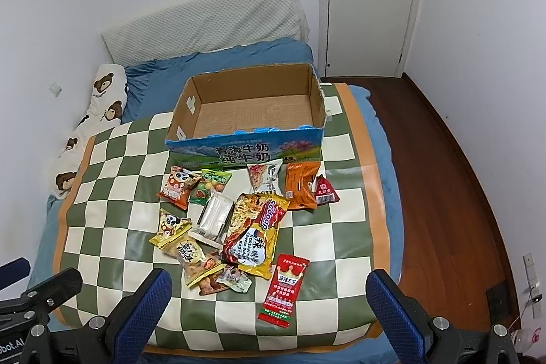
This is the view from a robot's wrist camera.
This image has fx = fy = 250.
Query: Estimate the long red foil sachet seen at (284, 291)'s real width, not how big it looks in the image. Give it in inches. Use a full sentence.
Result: From the image, the width of the long red foil sachet seen at (284, 291) is estimated at 2.1 in.
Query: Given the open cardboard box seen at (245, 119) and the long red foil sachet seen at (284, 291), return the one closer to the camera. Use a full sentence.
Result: Weighing the open cardboard box seen at (245, 119) against the long red foil sachet seen at (284, 291) for camera distance, the nearer is the long red foil sachet.
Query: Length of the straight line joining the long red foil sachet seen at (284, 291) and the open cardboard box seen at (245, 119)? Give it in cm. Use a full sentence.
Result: The open cardboard box seen at (245, 119) lies at a distance from the long red foil sachet seen at (284, 291) of about 41.9 cm.
